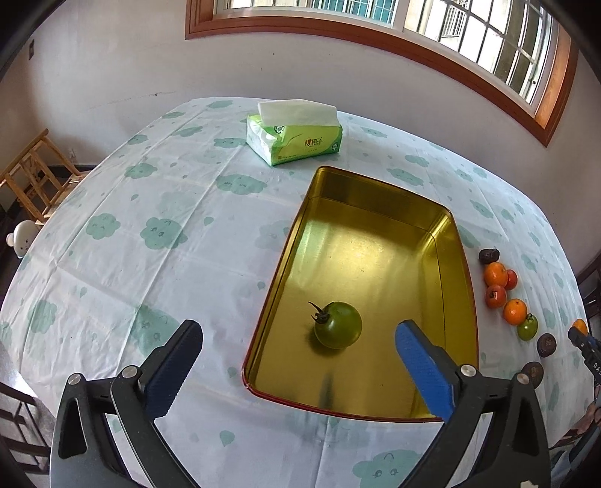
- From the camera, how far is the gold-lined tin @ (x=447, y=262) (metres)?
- 0.226 metres
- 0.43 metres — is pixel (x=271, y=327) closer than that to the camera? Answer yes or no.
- yes
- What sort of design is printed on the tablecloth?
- Pale green cloud shapes on white
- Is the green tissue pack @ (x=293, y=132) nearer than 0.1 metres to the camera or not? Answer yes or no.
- no
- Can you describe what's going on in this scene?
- A robot's grippers reach over a table covered with a pale patterned cloth, where a shiny gold tray sits with a round green fruit in it. More small fruits in red, orange, green and dark colours lie to the right of the tray, and a pack of tissues is behind it. Wooden chairs stand around the table, and there is a wood-framed window in the wall beyond.
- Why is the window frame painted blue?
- It isn't blue; it's reddish-brown.
